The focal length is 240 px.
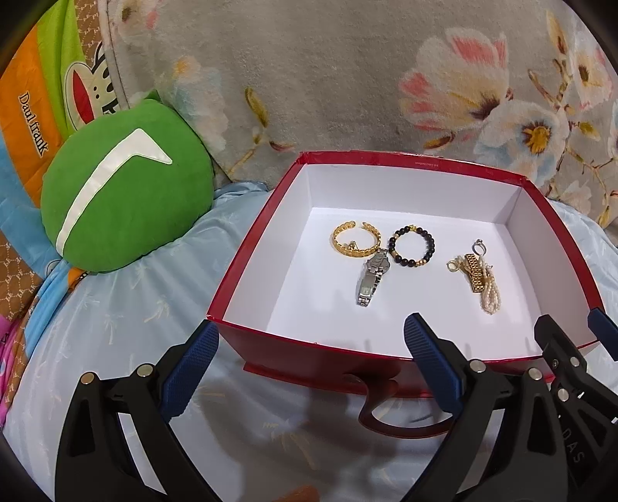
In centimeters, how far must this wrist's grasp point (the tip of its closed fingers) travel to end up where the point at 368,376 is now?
5.4

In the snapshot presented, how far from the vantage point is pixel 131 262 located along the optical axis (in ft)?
1.024

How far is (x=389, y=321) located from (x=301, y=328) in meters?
0.084

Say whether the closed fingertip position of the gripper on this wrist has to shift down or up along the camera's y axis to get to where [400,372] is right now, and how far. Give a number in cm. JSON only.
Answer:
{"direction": "down", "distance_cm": 3.4}

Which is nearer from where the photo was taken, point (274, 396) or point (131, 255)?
point (274, 396)

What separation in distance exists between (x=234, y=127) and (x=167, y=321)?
31.2cm

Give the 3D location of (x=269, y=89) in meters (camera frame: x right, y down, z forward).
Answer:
(-0.057, -0.236, 0.288)

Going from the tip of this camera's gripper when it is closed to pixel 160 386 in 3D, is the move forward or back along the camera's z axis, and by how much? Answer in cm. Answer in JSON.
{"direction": "back", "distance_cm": 7.3}

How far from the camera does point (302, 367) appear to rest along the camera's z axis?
0.146 m

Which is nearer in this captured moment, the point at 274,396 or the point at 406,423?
the point at 406,423

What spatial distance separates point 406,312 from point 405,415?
0.330 ft

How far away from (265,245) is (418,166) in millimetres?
215

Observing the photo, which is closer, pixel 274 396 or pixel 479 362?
pixel 479 362

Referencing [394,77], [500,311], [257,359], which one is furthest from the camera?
[394,77]

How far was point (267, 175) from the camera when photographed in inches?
16.56

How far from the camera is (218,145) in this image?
371 mm

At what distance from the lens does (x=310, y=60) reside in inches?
9.83

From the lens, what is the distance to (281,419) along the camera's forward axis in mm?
148

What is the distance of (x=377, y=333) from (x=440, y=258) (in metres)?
0.126

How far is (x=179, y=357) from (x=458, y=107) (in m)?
0.405

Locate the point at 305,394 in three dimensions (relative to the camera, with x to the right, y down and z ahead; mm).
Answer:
(-3, 115, 166)

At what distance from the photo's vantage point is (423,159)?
0.261 metres

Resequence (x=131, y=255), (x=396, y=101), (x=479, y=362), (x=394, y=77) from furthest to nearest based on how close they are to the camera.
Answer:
1. (x=131, y=255)
2. (x=396, y=101)
3. (x=394, y=77)
4. (x=479, y=362)

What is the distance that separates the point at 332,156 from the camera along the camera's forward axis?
290 mm

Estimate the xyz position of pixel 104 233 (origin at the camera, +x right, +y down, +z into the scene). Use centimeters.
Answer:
(-31.9, -2.7, 26.9)

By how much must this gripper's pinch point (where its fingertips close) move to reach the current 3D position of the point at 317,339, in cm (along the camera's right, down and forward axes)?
(0.8, 4.6, 7.5)

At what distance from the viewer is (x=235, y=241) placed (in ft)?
1.005
